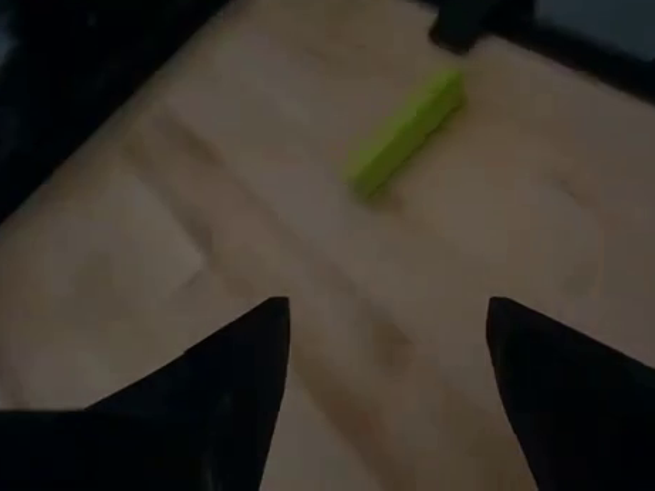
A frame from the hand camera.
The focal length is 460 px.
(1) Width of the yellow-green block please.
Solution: roughly 0.020 m
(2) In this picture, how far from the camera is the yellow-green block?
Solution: roughly 0.223 m
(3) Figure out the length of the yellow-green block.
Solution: roughly 0.077 m
